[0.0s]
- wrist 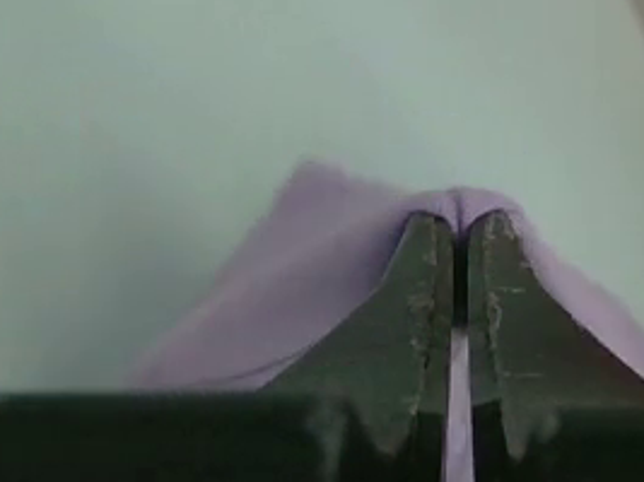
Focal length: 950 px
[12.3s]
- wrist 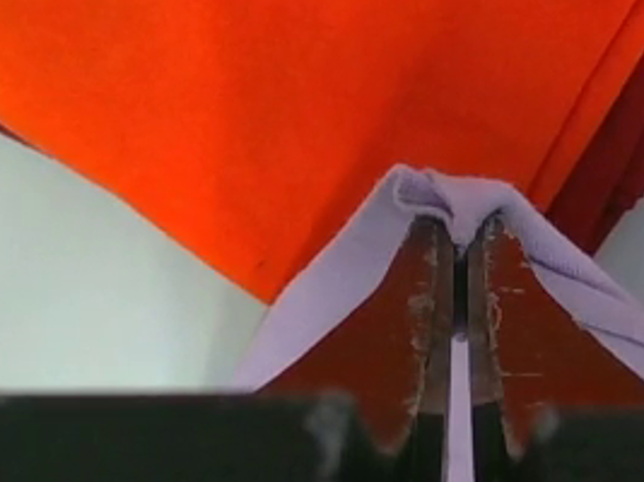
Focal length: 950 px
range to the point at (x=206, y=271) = 30.4 centimetres
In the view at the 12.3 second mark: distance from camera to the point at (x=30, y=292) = 31.7 centimetres
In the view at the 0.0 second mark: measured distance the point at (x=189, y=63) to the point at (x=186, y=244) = 11.0 centimetres
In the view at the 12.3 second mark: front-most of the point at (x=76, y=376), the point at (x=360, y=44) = the point at (x=360, y=44)
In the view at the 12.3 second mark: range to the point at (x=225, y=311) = 30.3 centimetres
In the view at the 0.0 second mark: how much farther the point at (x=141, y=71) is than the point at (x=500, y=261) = 43.4 centimetres
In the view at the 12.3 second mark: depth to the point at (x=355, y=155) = 25.5 centimetres
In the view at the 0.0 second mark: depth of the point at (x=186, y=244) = 52.3 centimetres
